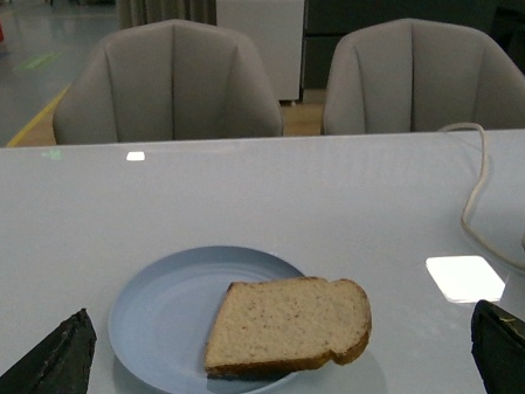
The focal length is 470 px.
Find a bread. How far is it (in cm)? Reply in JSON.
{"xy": [285, 324], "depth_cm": 39.9}
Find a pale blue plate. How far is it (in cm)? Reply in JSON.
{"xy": [163, 317], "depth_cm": 45.2}
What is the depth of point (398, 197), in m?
0.657
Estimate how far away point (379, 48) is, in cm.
100.1
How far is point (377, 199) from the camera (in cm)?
65.2
